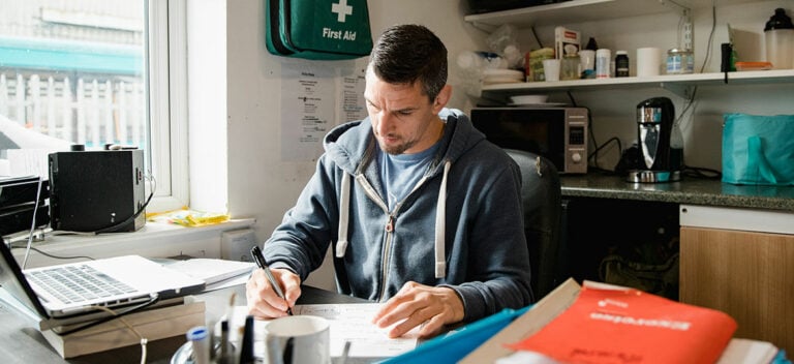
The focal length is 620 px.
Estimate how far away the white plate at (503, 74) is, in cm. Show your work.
Opposite edges: (482, 74), (524, 74)
Actual span ≈ 18.8 cm
Span in pixels = 524 − 482 = 42 px
Distance from the camera = focal length × actual span ÷ span in pixels = 620 × 18.8 ÷ 42 = 277.5 cm
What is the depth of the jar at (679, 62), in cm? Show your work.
Opposite edges: (665, 61), (693, 61)
Actual span ≈ 10.7 cm
Span in pixels = 693 − 665 = 28 px
Distance from the camera = focal length × actual span ÷ span in pixels = 620 × 10.7 ÷ 28 = 236.9 cm
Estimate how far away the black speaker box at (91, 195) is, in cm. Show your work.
Opposite edges: (49, 190), (146, 190)
Actual span ≈ 24.7 cm
Span in pixels = 146 − 49 = 97 px
Distance from the camera = focal length × actual span ÷ span in pixels = 620 × 24.7 ÷ 97 = 157.9 cm
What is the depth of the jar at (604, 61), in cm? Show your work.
Opposite edges: (603, 48), (603, 78)
Actual span ≈ 12.4 cm
Span in pixels = 78 − 48 = 30 px
Distance from the camera = focal length × actual span ÷ span in pixels = 620 × 12.4 ÷ 30 = 256.3 cm
